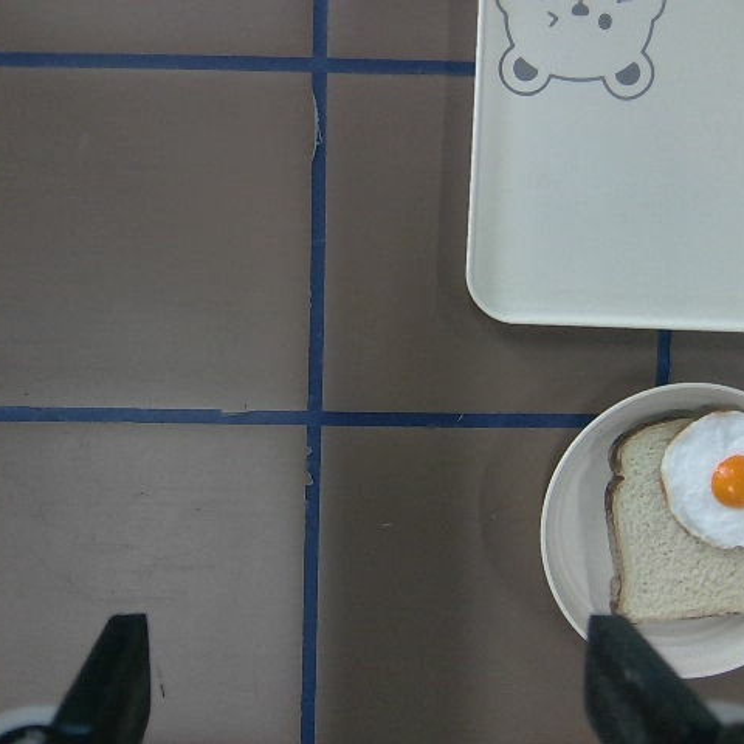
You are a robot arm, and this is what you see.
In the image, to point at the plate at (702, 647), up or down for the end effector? Down.
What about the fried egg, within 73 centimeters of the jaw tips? Yes.
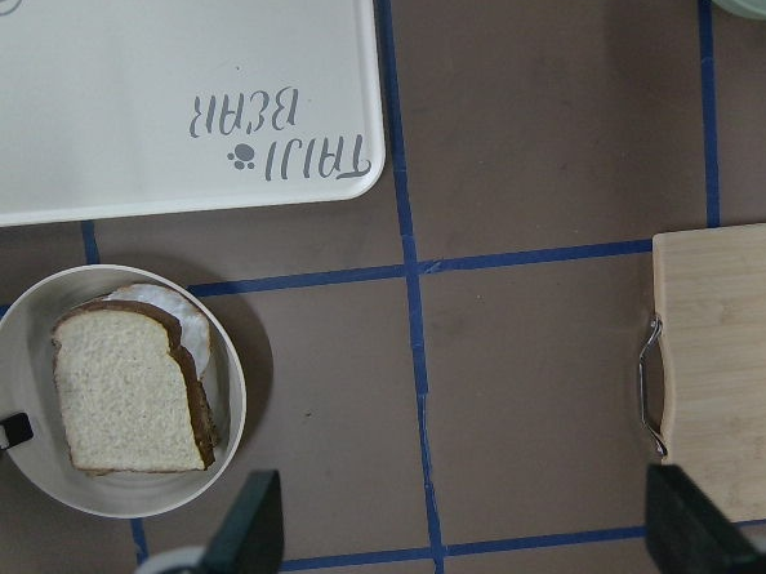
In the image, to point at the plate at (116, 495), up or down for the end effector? Down.
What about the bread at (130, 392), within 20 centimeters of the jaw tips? No.
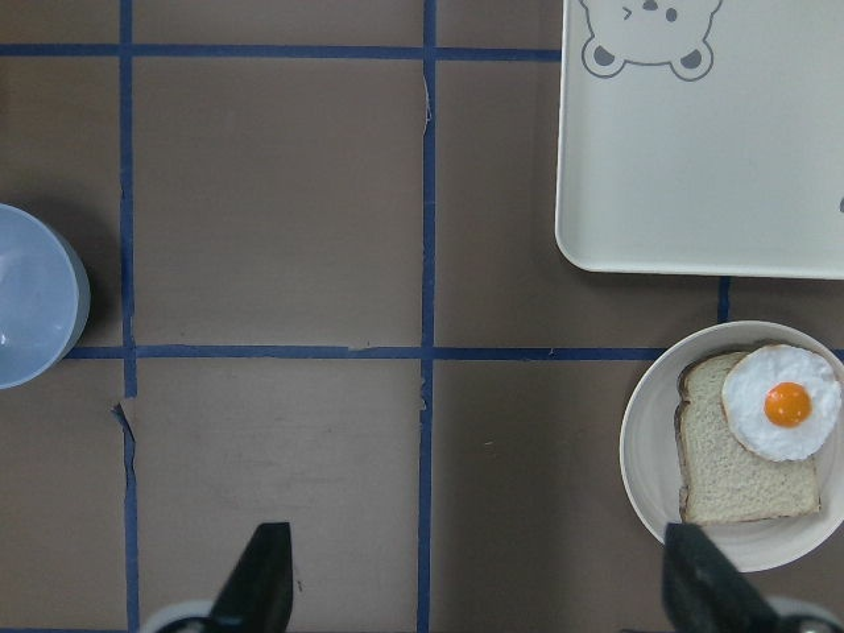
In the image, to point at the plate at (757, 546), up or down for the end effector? Down.
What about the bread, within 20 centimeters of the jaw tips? No.
